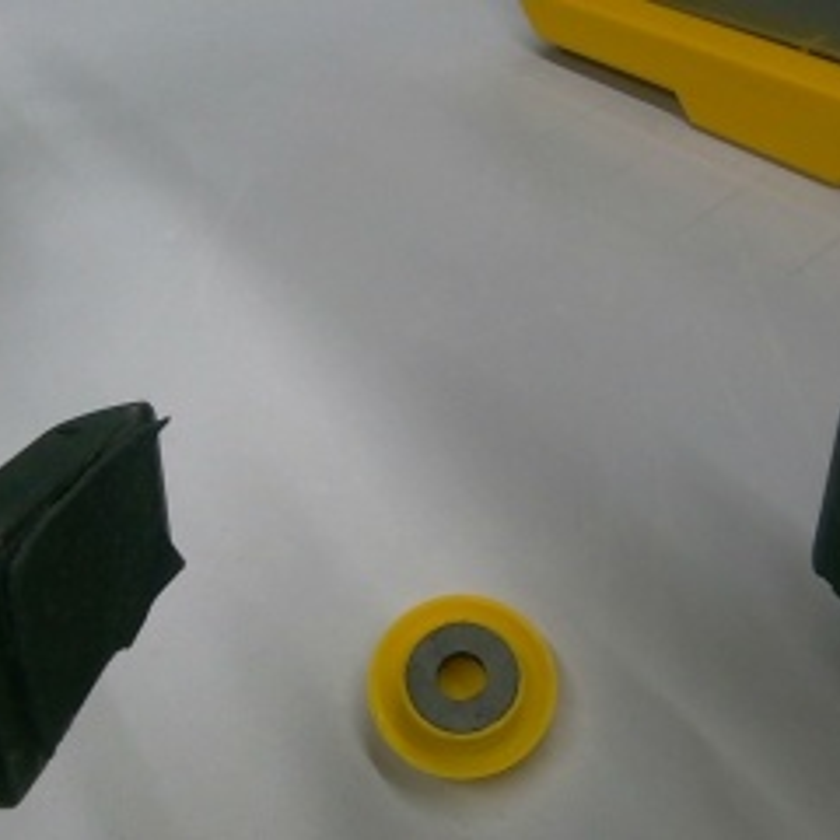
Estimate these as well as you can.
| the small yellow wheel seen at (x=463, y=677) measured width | 29 millimetres |
